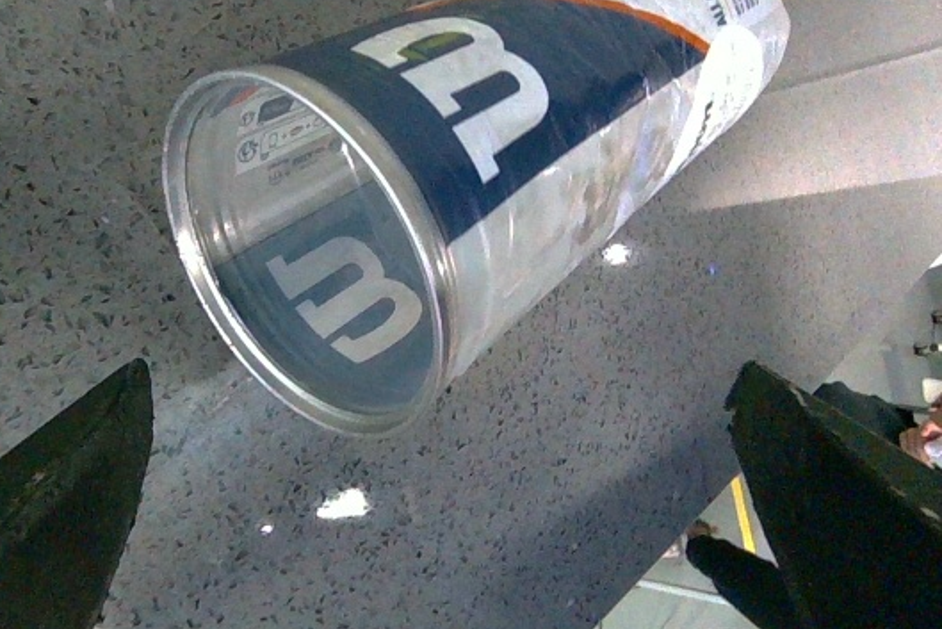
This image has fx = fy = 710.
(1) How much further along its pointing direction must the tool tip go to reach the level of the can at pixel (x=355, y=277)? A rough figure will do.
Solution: 3 in
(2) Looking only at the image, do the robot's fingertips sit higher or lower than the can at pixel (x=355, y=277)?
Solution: lower
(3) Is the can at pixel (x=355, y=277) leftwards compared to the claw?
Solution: yes
